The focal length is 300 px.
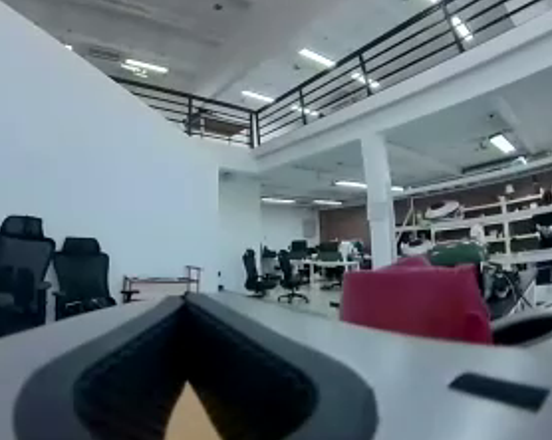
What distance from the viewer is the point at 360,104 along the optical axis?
14.087ft

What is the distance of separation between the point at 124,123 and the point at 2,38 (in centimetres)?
170.9

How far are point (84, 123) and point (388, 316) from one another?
11.004 ft

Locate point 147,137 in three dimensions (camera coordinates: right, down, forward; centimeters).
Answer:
(-148.4, -94.7, 320.6)

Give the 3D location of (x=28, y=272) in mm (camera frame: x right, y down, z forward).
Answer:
(-1756, 491, 1757)

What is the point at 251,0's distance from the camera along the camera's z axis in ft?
19.09

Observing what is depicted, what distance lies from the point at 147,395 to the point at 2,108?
3305mm

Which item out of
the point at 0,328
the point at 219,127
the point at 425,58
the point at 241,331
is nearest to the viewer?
the point at 241,331

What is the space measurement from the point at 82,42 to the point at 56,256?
6.25 m

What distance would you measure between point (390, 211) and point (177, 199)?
279.2 centimetres

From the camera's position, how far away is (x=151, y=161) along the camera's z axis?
323.8 cm

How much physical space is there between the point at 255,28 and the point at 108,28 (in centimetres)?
362.8

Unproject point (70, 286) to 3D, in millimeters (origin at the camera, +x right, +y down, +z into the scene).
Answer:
(-1746, 679, 2275)

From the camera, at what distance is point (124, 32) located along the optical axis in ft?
18.48

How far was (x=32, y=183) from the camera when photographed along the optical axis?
219.6 cm

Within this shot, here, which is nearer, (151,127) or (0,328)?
(0,328)

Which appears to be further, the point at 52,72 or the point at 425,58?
the point at 425,58

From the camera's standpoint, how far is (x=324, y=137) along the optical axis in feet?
16.46

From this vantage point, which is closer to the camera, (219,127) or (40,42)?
(40,42)

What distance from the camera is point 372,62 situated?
4702mm

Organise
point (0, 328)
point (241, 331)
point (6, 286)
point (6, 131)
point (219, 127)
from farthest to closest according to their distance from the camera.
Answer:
point (219, 127), point (6, 131), point (6, 286), point (0, 328), point (241, 331)

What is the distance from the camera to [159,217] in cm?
325.8

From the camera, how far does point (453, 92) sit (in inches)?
131.92
